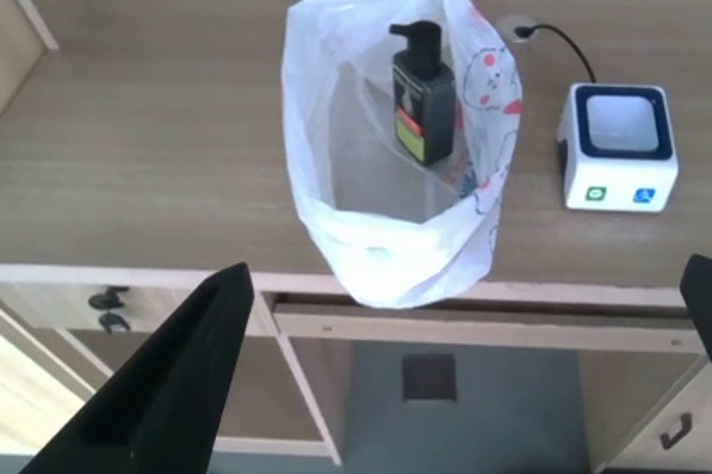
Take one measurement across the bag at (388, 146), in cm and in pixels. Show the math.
Actual size ≈ 19.4 cm
Edges: (286, 146), (514, 146)
Size in pixels = 514 - 286 = 228 px
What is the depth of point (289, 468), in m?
1.144
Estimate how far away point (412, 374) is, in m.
1.254
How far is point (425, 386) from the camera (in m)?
1.237
